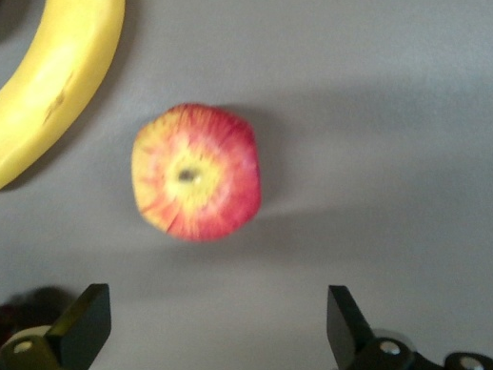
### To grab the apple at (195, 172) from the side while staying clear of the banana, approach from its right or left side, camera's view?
Right.

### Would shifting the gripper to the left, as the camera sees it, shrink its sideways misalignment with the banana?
Yes.

